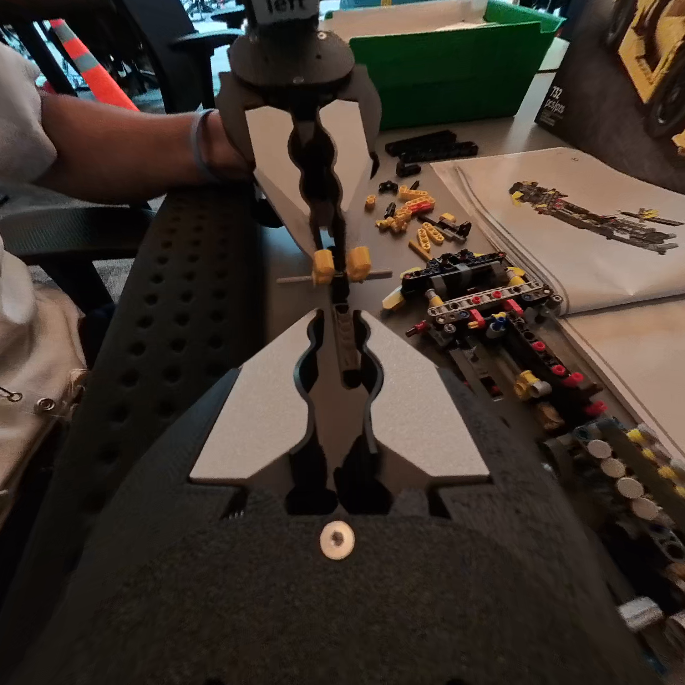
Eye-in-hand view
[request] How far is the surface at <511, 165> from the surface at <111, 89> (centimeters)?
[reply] 253.5 centimeters
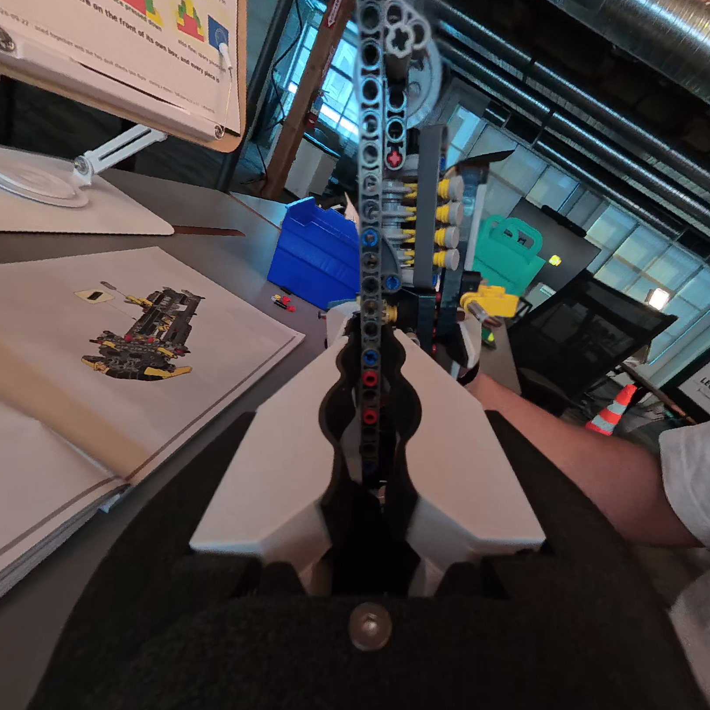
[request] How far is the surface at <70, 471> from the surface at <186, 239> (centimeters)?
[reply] 39.3 centimeters
